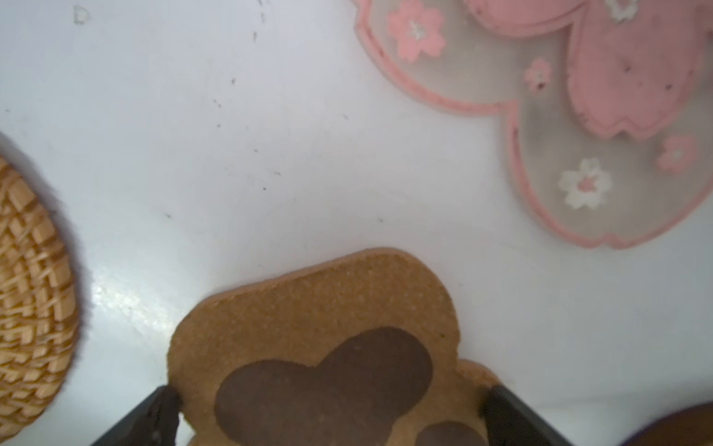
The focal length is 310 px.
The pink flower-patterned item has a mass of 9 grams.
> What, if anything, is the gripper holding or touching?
The brown paw-patterned coaster
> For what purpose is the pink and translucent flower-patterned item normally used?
Resting cups or drinks on
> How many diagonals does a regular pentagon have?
A regular pentagon has five diagonals.
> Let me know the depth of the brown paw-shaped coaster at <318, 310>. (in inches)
Maybe 3.5 inches.
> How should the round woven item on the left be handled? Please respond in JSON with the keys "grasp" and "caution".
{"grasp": "Hold it by opposite sides of its outer rim", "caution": "Use gentle force to avoid deforming the woven texture"}
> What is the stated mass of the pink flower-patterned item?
The pink flower-patterned item has a mass of 9 grams.
